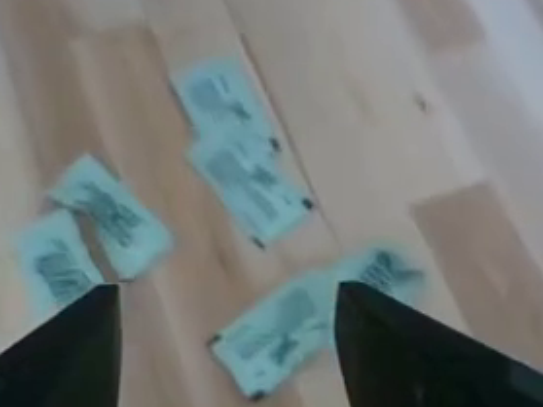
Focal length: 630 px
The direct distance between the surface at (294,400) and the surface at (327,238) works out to 7.8 centimeters.
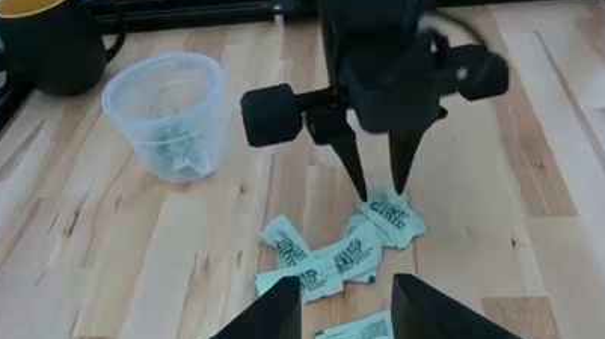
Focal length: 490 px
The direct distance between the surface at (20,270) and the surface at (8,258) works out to 2.2 centimeters.
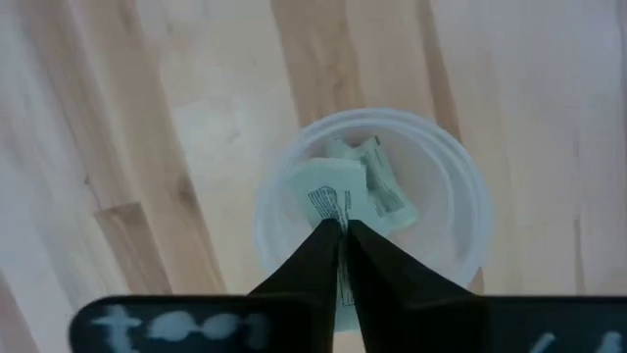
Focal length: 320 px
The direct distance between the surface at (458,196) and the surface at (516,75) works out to 8.9 centimeters.
